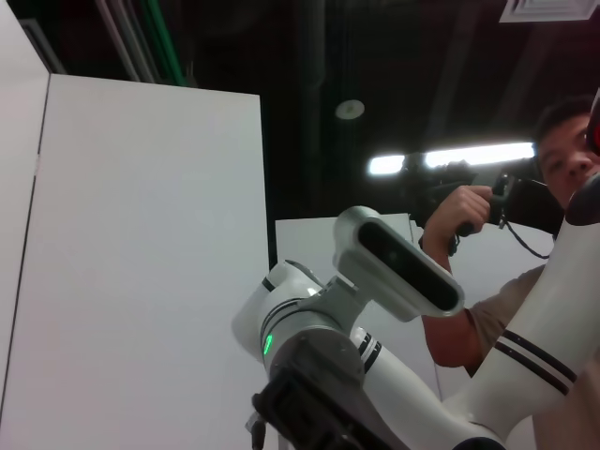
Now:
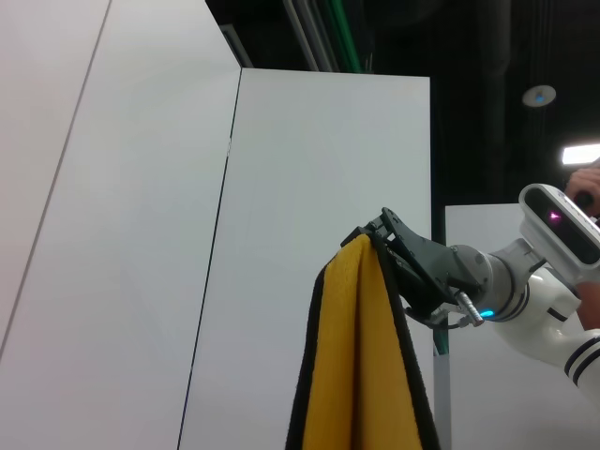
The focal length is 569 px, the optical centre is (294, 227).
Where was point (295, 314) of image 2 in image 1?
[124, 355]
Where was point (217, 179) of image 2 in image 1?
[24, 203]
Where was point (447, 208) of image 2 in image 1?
[277, 222]
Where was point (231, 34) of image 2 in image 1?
[34, 29]
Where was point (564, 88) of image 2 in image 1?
[371, 103]
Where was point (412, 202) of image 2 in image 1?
[247, 225]
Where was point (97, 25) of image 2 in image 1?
out of view
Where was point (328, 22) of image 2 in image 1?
[146, 26]
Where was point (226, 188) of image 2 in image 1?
[35, 213]
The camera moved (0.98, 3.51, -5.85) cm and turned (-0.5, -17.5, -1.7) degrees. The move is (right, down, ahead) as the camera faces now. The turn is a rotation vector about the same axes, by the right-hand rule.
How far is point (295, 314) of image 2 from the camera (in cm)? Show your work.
Same point in image 1: (124, 355)
Lens distortion: small
Without the rotation = (124, 355) rotated by (0.5, 17.5, 1.7) degrees = (299, 342)
Disparity in y = 342 - 314 = 28 px
Pixels from centre = 342 - 227 = 115 px
Depth = (focal length × move down - pixels from centre × move ahead) / disparity = (569 × 3.51 - 115 × (-5.85)) / 28 = (1997.19 - (-672.75)) / 28 = 2669.94 / 28 = 95.4 cm
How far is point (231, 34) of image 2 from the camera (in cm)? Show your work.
Same point in image 1: (34, 29)
Lens distortion: small
Without the rotation = (34, 29) rotated by (0.5, 17.5, 1.7) degrees = (228, 35)
Disparity in x = 228 - 231 = -3 px, too small to triangulate
Depth by eye ≈ 293.4 cm
